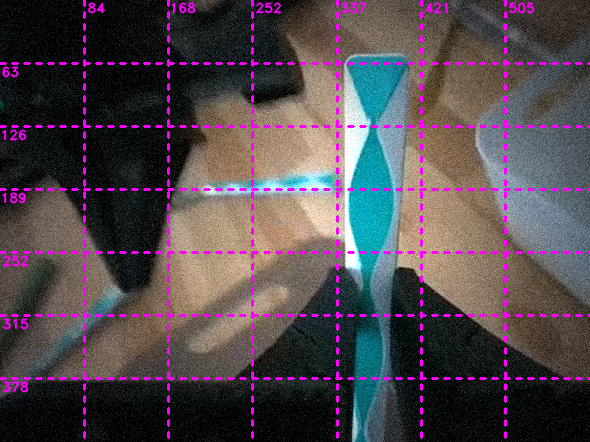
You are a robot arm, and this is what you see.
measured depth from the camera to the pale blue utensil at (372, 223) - 8.9 centimeters
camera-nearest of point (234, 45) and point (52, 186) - Point (234, 45)
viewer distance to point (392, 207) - 8.8 centimeters
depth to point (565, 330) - 22.1 centimeters
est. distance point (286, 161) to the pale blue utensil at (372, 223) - 28.0 centimeters
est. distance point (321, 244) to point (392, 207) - 22.3 centimeters
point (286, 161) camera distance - 36.4 centimeters
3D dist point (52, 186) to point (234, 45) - 37.3 centimeters
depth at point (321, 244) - 31.0 centimeters
